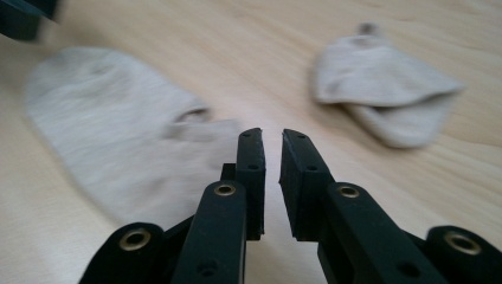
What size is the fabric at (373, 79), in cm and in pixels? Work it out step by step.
Physical size ≈ 9.4 cm
Endpoints: (325, 50), (442, 123)
Size in pixels = √((442 − 325)² + (123 − 50)²) = 138 px
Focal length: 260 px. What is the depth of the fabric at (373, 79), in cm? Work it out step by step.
Depth = focal length × physical size / size in pixels = 260 × 9.4 / 138 = 17.7 cm
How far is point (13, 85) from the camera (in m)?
0.177
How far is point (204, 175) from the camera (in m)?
0.139
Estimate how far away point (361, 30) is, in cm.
19.9
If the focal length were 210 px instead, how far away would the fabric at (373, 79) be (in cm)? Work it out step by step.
Depth = focal length × physical size / size in pixels = 210 × 9.4 / 138 = 14.3 cm
